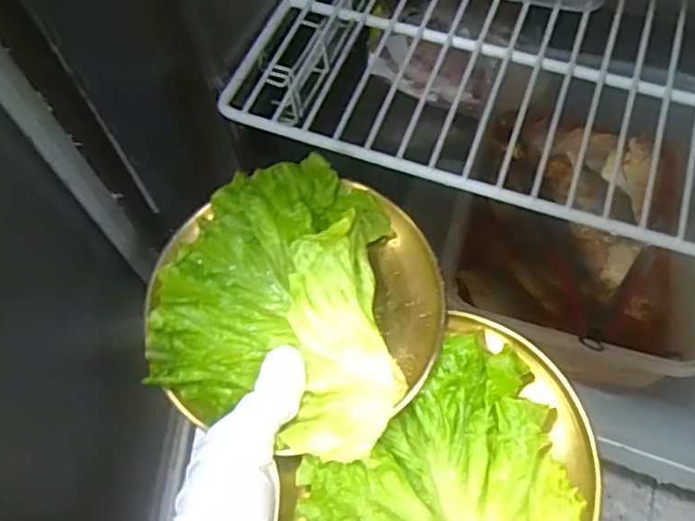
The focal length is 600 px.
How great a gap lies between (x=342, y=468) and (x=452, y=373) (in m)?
0.077

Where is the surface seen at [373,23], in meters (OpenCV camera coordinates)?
(0.022, -0.198, 0.505)

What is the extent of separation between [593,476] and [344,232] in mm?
177

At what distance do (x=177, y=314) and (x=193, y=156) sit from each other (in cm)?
20.1

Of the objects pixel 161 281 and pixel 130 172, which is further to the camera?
pixel 130 172

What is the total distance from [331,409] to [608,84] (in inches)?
13.27

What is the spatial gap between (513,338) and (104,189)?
0.964 ft

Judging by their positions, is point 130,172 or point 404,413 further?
point 130,172

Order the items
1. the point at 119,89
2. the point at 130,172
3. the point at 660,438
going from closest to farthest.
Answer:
the point at 119,89 < the point at 130,172 < the point at 660,438

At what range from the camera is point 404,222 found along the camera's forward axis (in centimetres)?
36.4

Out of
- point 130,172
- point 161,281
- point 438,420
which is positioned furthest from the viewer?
point 130,172

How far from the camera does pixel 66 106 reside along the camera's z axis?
1.229 ft

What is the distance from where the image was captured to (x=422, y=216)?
0.691m

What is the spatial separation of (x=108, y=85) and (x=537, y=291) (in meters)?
0.437

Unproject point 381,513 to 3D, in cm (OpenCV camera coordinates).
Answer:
(1.6, 12.2, 29.1)

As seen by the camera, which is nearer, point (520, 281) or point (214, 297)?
point (214, 297)

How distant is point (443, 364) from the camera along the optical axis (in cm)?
32.8

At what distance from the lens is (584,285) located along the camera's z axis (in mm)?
606

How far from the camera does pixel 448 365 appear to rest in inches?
12.92

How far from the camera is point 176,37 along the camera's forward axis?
16.61 inches

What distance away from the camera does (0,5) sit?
314 millimetres

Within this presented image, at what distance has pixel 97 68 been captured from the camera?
379 mm

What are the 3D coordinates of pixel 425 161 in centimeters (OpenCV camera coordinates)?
(5.7, -7.1, 43.5)
